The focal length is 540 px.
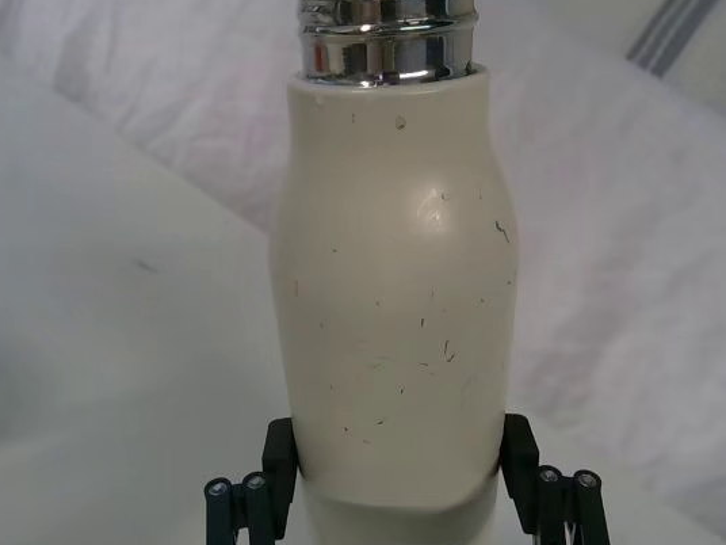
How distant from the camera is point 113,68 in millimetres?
606

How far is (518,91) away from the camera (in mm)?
489

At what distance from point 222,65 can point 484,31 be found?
0.274 m

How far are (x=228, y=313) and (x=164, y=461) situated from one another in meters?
0.144

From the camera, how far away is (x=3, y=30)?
0.634 meters

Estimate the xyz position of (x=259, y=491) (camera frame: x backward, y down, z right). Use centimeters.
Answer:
(-14.7, 6.0, -2.8)

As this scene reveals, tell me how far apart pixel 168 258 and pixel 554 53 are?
1.239ft

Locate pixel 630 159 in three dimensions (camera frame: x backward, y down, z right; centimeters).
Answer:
(-47.7, -10.4, 24.5)

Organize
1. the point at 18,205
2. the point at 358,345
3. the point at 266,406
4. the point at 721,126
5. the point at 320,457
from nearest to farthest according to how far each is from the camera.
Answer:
the point at 358,345 → the point at 320,457 → the point at 266,406 → the point at 18,205 → the point at 721,126

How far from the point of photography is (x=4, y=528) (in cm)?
20.2

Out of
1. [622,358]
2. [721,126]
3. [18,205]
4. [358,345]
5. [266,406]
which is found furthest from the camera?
[622,358]

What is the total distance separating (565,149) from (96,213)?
0.407 m

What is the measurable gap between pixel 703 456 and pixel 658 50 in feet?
1.536

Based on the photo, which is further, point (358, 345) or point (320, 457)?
point (320, 457)

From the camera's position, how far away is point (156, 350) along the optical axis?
31.9 cm

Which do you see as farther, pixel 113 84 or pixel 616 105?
pixel 113 84

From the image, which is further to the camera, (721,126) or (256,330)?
(721,126)

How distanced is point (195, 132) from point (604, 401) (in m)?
0.524

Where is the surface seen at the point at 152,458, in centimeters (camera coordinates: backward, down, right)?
(-25.6, 8.8, -10.0)

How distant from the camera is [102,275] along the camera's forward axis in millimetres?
354

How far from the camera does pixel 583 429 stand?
1.817 ft

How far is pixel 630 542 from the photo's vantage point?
1.292 ft

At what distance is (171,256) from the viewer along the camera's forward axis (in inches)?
16.28
